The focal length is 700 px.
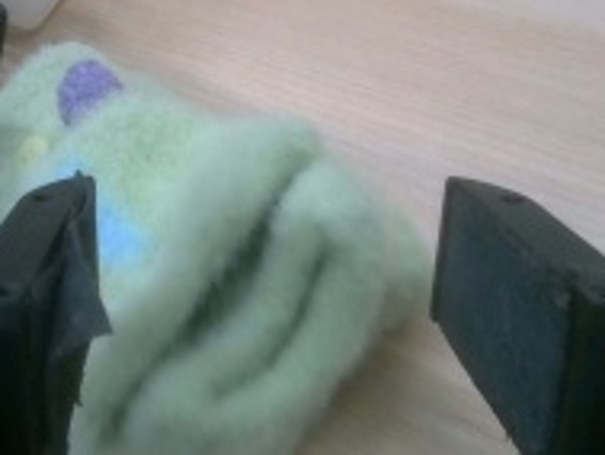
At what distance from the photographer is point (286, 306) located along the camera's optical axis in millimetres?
116

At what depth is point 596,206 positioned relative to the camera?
155 mm

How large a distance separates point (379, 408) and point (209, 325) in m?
0.048

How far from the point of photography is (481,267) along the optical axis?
94 millimetres

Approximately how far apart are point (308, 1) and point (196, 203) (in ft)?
0.358

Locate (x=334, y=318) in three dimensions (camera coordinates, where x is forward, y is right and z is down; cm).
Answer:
(11.7, 0.5, 1.5)

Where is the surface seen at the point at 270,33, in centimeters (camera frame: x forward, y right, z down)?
(20.0, -1.0, -5.6)

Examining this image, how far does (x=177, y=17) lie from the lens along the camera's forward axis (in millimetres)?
214

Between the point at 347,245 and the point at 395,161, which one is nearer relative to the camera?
the point at 347,245

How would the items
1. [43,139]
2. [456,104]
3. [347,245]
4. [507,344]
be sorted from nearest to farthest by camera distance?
[507,344]
[347,245]
[43,139]
[456,104]

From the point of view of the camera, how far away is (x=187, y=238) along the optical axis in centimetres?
11.1

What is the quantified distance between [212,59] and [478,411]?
12.0cm

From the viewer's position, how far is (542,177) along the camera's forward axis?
0.161 metres

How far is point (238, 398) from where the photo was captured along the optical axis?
0.118 metres

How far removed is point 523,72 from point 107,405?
0.402 ft

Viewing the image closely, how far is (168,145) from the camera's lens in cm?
13.1

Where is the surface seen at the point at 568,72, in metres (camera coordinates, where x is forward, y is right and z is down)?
(0.170, 0.061, -0.037)

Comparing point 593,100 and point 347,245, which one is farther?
point 593,100

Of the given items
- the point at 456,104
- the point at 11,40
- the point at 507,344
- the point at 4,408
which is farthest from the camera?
the point at 11,40

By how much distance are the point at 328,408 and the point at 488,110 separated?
79 mm

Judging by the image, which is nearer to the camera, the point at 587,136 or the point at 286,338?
the point at 286,338

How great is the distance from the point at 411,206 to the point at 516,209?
0.074 m

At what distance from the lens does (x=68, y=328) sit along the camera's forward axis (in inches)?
3.01
